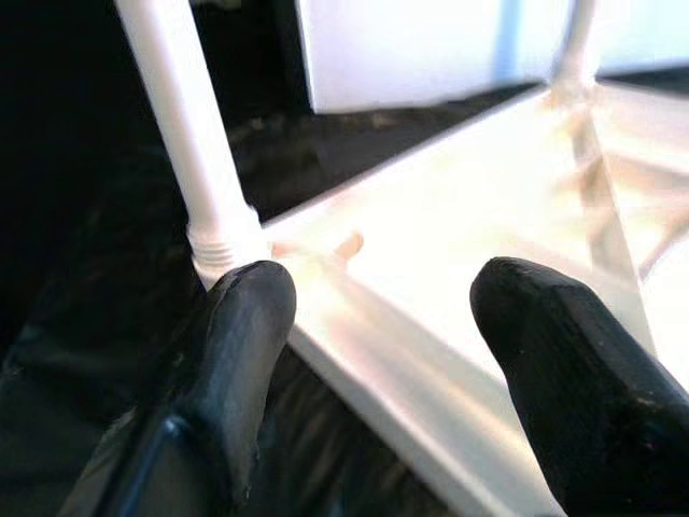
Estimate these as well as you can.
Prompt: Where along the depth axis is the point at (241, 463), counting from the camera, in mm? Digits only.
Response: 66

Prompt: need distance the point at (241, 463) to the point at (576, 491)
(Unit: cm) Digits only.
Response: 5.0

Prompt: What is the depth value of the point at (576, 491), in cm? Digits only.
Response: 6.5

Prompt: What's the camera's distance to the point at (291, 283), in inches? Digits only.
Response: 3.9

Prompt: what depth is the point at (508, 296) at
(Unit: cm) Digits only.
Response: 8.7

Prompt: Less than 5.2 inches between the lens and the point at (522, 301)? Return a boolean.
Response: True

